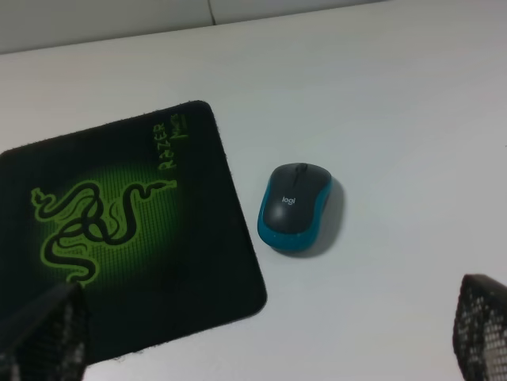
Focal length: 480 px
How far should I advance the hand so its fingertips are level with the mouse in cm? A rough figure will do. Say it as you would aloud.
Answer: Twenty-eight centimetres
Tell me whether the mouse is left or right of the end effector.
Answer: Right
